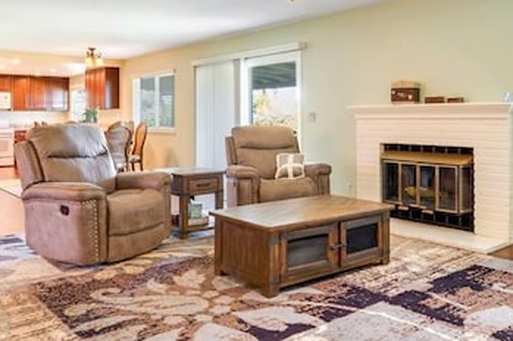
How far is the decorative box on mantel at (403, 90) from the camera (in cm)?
514.8
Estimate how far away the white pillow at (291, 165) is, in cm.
510.2
